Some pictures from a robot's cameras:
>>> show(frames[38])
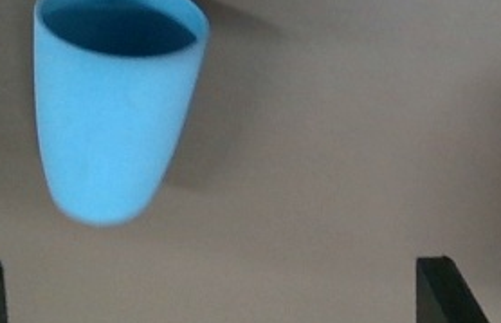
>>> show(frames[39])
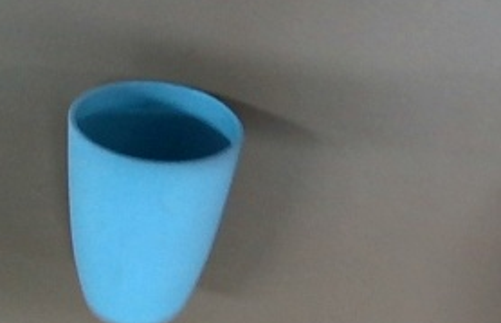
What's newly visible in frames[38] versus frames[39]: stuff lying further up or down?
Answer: down
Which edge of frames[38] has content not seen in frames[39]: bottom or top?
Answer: bottom
